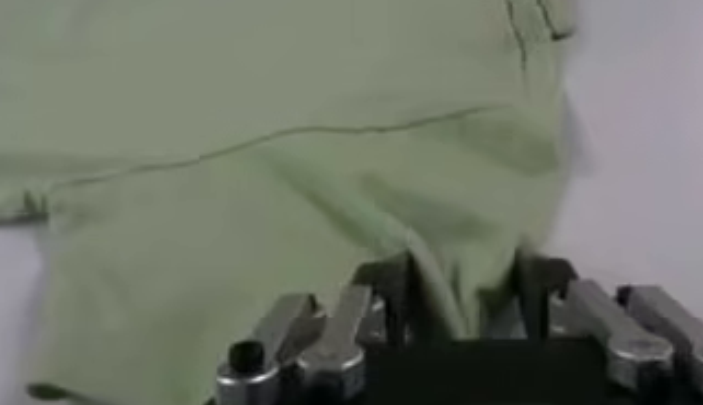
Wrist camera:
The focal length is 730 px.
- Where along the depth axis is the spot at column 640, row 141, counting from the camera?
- 12.9 inches.
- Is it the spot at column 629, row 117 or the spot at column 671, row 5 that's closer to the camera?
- The spot at column 629, row 117.
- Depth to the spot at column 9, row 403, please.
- 10.0 inches.
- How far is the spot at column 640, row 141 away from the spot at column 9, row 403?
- 10.6 inches.
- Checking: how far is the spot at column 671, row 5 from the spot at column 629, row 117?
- 5.4 inches.
